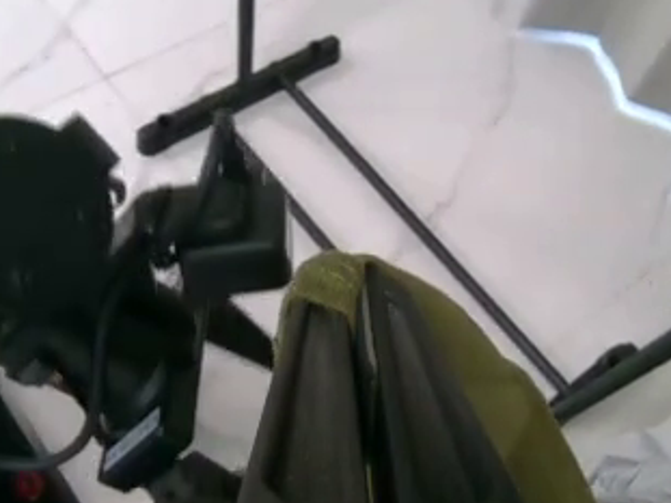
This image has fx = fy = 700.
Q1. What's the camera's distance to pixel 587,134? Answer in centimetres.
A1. 129.6 centimetres

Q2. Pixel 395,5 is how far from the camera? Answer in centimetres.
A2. 139.4 centimetres

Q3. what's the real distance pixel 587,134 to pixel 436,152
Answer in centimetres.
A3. 28.7 centimetres

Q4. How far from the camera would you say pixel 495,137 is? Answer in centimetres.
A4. 126.3 centimetres

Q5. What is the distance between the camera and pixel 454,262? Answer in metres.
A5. 1.117 metres

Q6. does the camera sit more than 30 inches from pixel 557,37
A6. yes

